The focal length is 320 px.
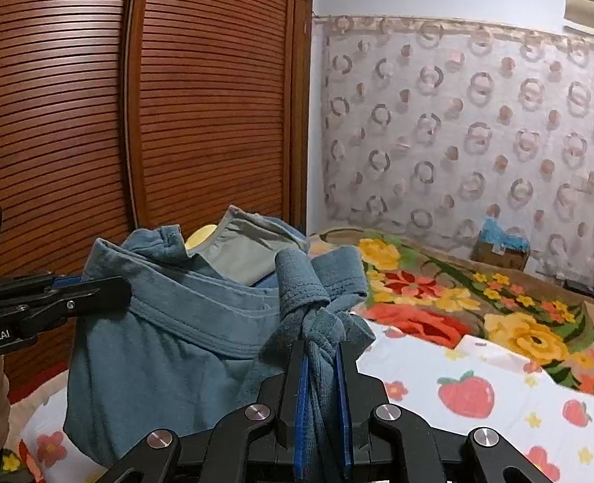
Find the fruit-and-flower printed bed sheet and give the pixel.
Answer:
(504, 397)

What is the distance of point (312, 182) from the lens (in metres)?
2.441

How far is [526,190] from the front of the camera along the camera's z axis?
161.0 centimetres

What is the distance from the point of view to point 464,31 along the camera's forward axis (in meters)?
1.536

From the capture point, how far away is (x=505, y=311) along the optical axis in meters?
0.962

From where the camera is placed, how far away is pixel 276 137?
125.5cm

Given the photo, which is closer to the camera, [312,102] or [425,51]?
[425,51]

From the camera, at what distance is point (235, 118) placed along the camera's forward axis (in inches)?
41.72

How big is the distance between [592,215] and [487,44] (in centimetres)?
117.3

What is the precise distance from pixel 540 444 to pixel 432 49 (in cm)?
210.9

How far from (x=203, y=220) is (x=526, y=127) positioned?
1777mm

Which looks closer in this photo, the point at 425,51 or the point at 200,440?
the point at 200,440

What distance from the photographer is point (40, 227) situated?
595mm

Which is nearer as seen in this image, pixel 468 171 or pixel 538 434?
pixel 538 434

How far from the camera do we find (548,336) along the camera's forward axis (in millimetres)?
817

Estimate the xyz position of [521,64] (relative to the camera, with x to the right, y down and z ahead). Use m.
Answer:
(1.256, -1.080, 1.406)

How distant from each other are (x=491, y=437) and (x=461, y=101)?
6.836ft

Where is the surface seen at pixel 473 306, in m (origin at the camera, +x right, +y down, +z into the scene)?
(0.588, 0.206, 0.995)
